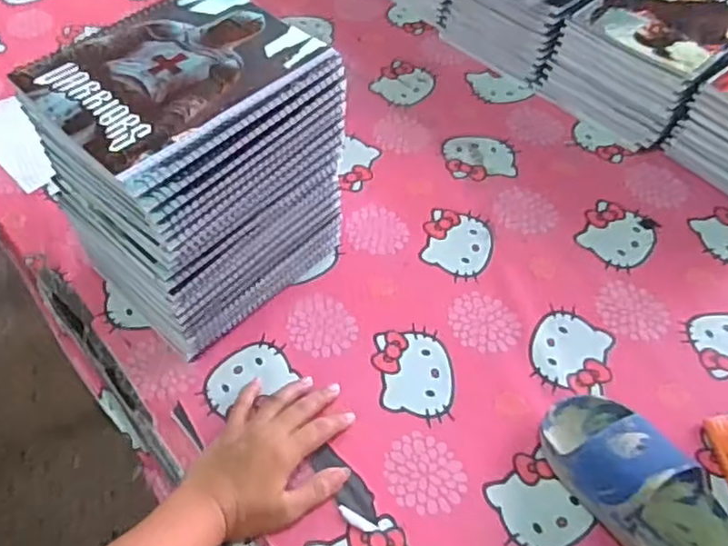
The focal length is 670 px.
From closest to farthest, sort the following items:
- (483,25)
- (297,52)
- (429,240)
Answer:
(297,52)
(429,240)
(483,25)

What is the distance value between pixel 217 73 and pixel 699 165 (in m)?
0.55

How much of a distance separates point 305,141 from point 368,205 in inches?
7.83

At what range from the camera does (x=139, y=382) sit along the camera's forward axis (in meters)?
0.59

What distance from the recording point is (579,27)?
2.535 feet

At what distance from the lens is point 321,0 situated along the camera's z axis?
3.192 feet

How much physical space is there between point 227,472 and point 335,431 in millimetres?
94

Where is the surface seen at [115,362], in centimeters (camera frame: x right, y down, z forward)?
(-22.4, 8.0, 59.7)

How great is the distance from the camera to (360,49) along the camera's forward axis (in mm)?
897

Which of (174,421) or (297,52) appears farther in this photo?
(174,421)

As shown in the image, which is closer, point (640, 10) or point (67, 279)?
point (67, 279)

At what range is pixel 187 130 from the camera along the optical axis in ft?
1.49

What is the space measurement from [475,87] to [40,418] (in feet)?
3.86

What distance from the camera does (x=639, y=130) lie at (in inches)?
30.78

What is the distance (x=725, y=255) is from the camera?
712mm

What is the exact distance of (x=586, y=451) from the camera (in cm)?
53.8

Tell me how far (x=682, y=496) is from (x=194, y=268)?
417 mm

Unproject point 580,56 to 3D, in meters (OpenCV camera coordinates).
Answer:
(0.251, -0.252, 0.789)

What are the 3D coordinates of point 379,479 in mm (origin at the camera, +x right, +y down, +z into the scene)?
(12, 166, 551)

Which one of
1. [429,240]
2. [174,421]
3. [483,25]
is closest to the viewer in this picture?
[174,421]

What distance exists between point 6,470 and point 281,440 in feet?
3.72

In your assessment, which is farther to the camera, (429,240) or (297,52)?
(429,240)

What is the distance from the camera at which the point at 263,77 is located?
48.9 cm
